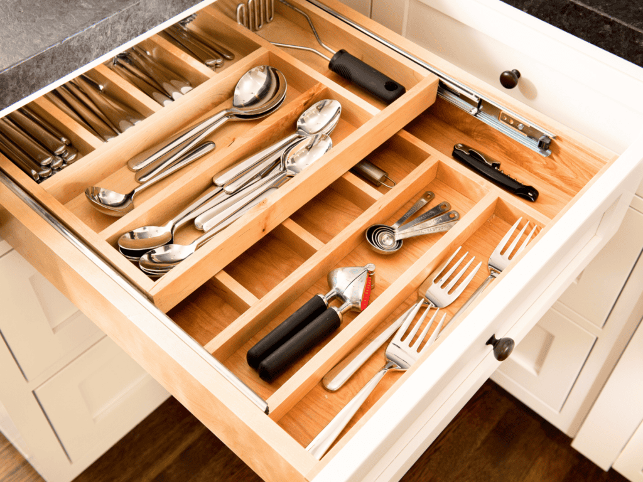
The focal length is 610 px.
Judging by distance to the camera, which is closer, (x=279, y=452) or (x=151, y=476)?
(x=279, y=452)

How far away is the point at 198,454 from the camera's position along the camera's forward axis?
1.49m

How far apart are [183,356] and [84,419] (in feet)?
2.66

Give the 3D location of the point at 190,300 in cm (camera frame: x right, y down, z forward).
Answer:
(-18, 8, 86)

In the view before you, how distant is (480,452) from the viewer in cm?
150

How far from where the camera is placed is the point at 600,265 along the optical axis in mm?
1130

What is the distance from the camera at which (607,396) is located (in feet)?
4.35

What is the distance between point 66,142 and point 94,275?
1.03 feet

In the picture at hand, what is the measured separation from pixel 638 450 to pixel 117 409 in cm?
118

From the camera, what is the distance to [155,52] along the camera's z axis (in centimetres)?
105

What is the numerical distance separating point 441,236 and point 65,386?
808 millimetres

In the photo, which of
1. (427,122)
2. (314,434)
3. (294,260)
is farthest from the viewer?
(427,122)

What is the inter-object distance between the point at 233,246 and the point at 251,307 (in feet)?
0.28

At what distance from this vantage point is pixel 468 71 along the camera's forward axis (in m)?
1.11

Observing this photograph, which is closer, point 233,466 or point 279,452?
point 279,452

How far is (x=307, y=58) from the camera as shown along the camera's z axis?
110 cm

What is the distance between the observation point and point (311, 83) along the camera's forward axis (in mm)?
1013

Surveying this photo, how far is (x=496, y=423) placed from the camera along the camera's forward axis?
5.10ft

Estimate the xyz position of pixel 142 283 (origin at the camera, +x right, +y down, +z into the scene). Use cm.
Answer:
(-21, 5, 73)

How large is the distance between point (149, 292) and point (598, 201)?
579 millimetres

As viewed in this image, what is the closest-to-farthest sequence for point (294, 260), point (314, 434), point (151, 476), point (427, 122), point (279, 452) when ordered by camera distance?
point (279, 452), point (314, 434), point (294, 260), point (427, 122), point (151, 476)

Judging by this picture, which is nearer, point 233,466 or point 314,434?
point 314,434

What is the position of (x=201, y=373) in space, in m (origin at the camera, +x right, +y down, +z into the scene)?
(-0.13, 0.14, 0.65)
